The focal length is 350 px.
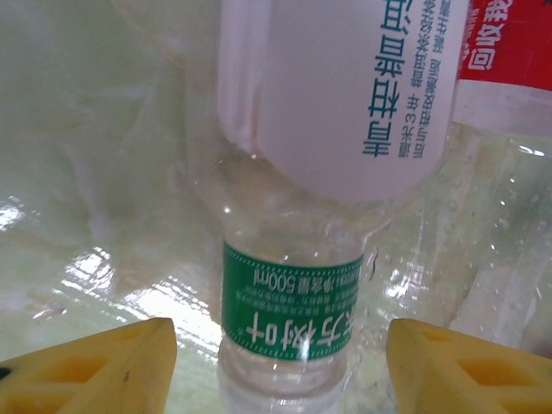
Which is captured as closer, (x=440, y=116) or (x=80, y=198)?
(x=440, y=116)

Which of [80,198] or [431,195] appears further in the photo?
[431,195]

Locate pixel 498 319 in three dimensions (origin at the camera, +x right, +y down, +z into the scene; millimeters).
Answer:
(112, 56, 174)

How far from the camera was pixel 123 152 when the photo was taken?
0.374 ft

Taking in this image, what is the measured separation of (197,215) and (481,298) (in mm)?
141

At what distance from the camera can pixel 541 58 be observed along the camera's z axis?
0.081 meters

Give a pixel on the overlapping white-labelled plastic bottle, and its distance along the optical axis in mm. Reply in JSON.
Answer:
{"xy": [339, 81], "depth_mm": 63}

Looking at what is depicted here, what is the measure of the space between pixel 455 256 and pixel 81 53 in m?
0.166

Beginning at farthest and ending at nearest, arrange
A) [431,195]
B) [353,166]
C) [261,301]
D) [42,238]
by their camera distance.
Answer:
[431,195], [42,238], [261,301], [353,166]

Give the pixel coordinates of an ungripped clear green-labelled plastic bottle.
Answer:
(290,304)

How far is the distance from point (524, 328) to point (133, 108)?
0.695ft

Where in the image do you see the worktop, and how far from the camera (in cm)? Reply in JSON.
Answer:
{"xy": [99, 285], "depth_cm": 12.1}

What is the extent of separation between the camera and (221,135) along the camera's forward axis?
121mm

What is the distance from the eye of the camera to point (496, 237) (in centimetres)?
16.3

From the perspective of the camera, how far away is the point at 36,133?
0.350 feet

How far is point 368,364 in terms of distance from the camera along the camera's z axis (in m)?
0.159

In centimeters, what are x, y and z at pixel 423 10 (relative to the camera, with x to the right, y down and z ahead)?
(2.8, -3.7, 6.5)

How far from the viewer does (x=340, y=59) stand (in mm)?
62

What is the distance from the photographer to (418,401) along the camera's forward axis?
3.09 inches
